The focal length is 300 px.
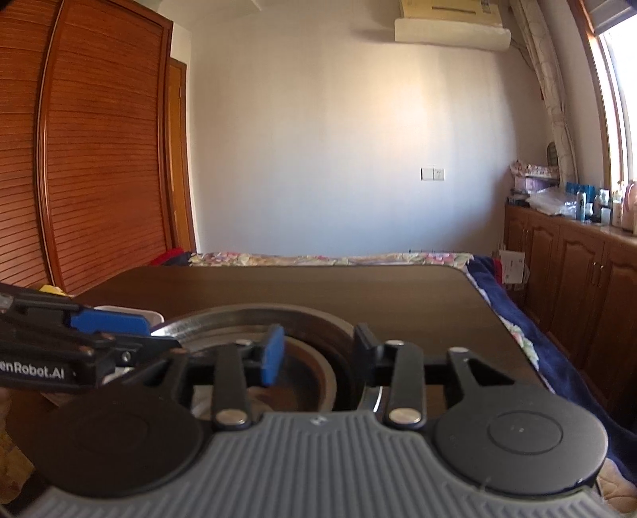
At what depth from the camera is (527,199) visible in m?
1.489

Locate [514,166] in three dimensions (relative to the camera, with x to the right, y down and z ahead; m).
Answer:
(1.370, -0.684, 1.691)

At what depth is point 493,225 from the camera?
74.88 inches

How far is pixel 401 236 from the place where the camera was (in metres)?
2.080

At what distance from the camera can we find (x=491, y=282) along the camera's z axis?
107.0 cm

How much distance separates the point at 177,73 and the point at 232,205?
127.9 cm

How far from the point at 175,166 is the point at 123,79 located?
3.995 feet

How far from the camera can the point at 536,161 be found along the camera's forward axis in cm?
168.3

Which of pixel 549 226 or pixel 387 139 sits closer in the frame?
pixel 549 226

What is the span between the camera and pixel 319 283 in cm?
41.0

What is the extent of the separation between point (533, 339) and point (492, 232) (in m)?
1.489

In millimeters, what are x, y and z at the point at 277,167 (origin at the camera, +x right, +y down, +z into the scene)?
(-332, -713, 2132)

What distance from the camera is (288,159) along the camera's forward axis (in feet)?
6.881

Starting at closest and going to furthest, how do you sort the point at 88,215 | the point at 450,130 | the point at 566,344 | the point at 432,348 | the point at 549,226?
the point at 432,348, the point at 88,215, the point at 566,344, the point at 549,226, the point at 450,130

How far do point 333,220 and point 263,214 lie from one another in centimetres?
54.7

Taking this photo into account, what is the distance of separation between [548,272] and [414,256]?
80.7cm

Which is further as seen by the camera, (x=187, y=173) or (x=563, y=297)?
(x=187, y=173)

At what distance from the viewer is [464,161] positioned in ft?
6.031

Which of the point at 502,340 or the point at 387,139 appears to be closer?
the point at 502,340

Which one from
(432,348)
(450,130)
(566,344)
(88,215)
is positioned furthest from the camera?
(450,130)

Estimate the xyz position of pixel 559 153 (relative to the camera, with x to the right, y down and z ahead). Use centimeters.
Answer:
(151.2, -69.2, 131.8)

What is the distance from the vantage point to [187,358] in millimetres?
79

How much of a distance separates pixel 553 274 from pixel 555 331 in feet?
0.989
